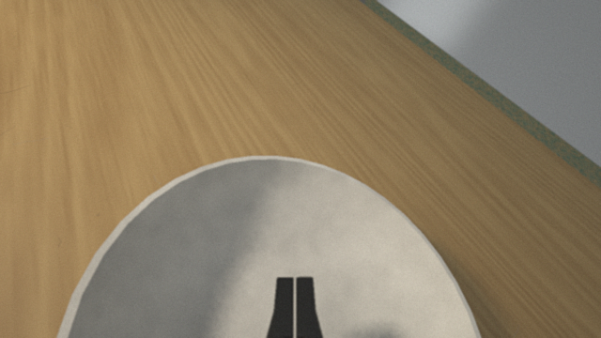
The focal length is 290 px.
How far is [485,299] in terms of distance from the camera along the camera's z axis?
21.6cm

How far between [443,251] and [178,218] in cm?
20.4

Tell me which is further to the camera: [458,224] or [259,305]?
[458,224]

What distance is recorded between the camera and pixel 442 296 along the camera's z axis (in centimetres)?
16.2

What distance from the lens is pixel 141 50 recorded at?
281mm

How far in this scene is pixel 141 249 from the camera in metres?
0.132

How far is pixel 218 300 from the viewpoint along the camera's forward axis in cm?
15.1

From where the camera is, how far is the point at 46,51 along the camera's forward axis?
237mm

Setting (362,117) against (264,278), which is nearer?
(264,278)

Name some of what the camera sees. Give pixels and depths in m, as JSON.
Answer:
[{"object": "bowl", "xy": [254, 237], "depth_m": 0.179}]

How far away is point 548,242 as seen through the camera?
291 mm

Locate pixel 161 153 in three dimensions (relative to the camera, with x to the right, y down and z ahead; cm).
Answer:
(-10.1, -1.1, 20.7)

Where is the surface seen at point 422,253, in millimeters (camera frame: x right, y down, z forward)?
(74, 52, 175)

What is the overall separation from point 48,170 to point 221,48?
0.731 feet

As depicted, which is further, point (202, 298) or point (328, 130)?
point (328, 130)

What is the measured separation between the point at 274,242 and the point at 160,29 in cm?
27.9

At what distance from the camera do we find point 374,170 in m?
0.276

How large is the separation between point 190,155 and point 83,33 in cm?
17.7
